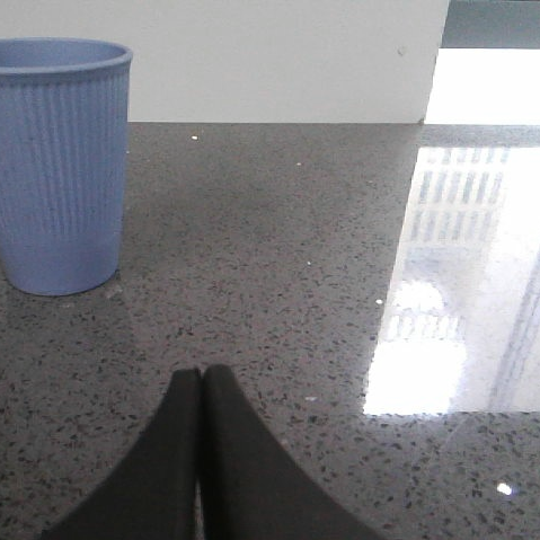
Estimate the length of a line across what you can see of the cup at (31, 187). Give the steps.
True size: about 11.9 cm
Edges: (31, 38), (31, 292)
Size in the image = 292 - 38 = 254 px
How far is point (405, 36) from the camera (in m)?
0.507
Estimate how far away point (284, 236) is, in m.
0.333
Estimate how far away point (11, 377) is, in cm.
21.8
